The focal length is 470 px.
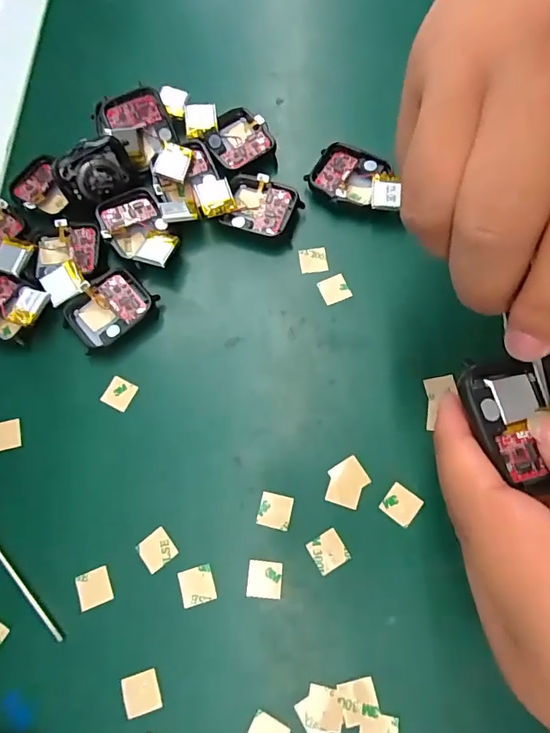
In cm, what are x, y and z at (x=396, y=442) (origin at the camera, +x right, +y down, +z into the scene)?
(6.0, 3.7, 23.1)

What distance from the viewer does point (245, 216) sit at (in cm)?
27.3

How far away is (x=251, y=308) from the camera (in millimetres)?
264

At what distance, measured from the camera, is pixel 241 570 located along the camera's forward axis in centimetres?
21.6

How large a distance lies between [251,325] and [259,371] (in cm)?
2.7

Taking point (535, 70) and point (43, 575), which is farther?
point (43, 575)

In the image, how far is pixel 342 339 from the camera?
0.252 m

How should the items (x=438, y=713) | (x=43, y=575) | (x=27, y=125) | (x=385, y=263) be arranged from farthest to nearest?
(x=27, y=125) → (x=385, y=263) → (x=43, y=575) → (x=438, y=713)

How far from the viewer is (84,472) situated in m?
0.237

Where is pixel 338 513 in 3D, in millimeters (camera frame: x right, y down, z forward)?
(30, 69, 222)

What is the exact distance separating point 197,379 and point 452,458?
5.66 inches

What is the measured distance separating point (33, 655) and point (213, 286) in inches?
7.82

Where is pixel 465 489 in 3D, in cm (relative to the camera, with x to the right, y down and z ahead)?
(5.5, 3.6, 13.7)

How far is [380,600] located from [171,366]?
0.498ft

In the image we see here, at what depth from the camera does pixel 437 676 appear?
0.199m

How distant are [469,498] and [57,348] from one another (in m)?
0.217

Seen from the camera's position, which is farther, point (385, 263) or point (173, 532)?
point (385, 263)

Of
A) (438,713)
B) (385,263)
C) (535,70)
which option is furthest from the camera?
(385,263)

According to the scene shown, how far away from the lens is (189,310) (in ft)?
0.873

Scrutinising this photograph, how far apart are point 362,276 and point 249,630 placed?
0.185 m

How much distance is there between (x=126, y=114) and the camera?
28.1 centimetres

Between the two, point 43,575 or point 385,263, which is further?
point 385,263

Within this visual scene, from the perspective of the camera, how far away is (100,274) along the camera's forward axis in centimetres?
26.6
